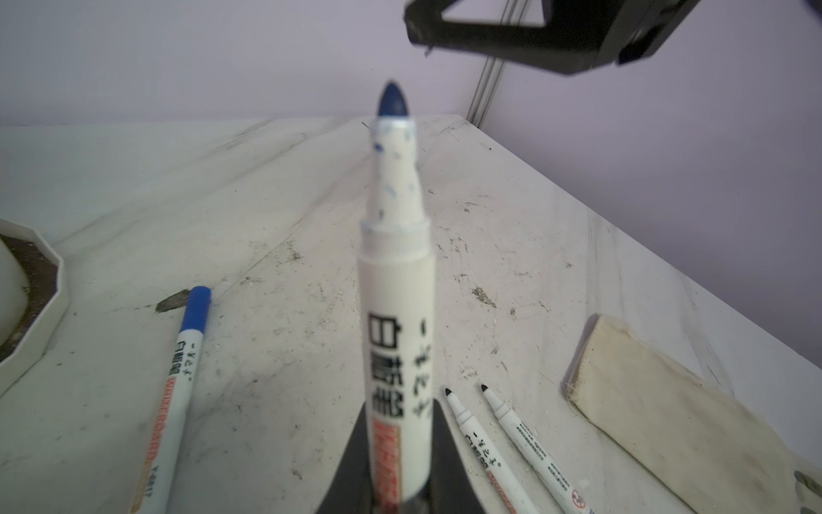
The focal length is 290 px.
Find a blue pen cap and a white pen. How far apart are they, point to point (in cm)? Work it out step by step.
Blue pen cap: at (195, 315), depth ≈ 19.7 cm
White pen: at (566, 495), depth ≈ 18.2 cm
Gap across the image ≈ 26.6 cm
Depth gap = 19.7 − 18.2 = 1.5 cm
Distance = √(gap across the image² + depth gap²) = √(26.6² + 1.5²) = 26.6 cm
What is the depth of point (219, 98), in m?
0.379
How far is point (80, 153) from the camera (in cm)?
28.7
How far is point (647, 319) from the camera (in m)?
0.337
